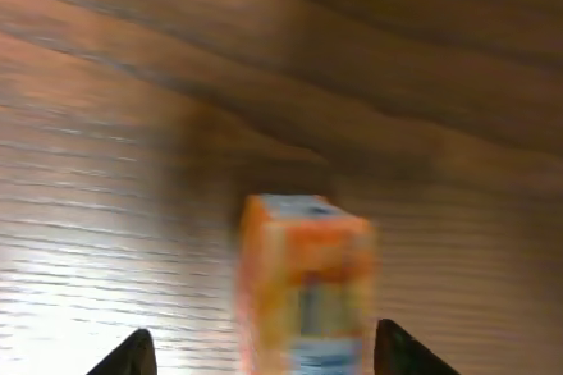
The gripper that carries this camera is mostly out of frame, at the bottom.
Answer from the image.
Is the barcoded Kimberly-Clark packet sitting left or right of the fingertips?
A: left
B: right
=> B
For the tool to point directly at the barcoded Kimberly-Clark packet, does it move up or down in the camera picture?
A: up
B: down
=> A
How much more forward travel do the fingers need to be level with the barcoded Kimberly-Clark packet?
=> 0.7 centimeters
